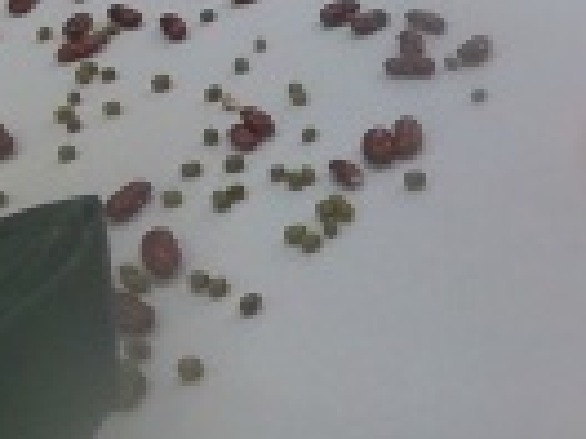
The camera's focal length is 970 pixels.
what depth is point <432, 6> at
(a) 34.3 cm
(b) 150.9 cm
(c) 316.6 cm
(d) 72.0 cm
(a)
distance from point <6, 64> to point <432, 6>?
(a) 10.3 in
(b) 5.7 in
(b)
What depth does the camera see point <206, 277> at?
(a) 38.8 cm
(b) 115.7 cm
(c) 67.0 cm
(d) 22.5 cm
(d)
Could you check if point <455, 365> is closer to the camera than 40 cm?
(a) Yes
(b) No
(a)
